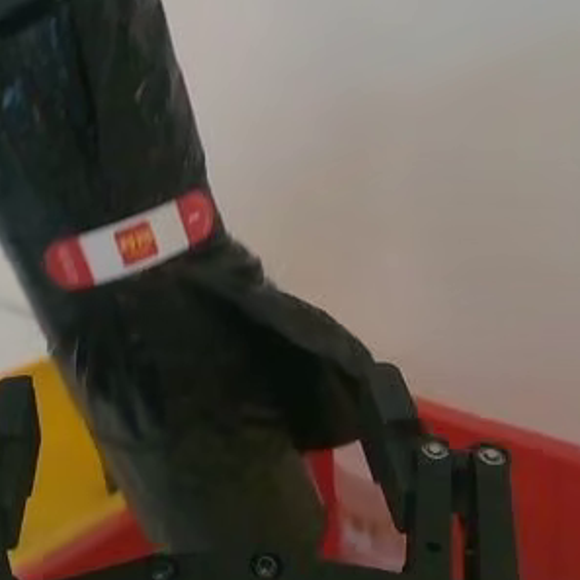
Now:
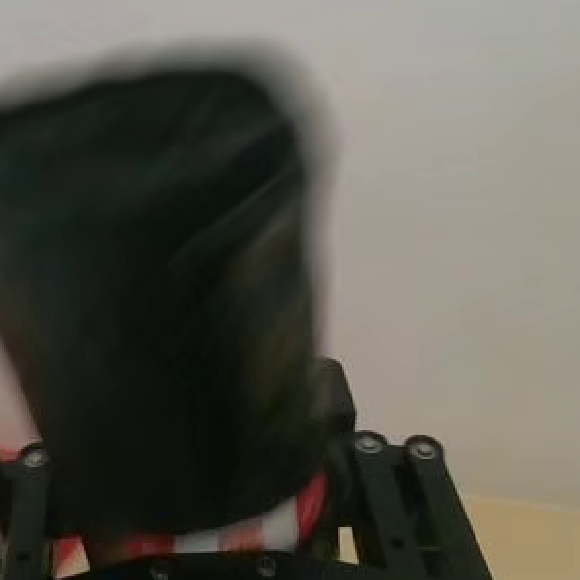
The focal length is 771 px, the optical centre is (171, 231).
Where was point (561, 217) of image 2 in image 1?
out of view
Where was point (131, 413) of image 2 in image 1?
moved
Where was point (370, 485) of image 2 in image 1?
on the gripper
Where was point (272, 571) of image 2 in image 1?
on the gripper
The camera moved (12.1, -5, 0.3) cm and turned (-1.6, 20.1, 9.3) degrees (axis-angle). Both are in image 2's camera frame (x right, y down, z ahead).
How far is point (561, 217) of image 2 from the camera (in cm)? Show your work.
In image 1: out of view, so can't triangulate
Depth by eye: about 31.5 cm
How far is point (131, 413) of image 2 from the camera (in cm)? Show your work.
In image 1: it moved, so can't triangulate
Depth by eye: about 11.0 cm
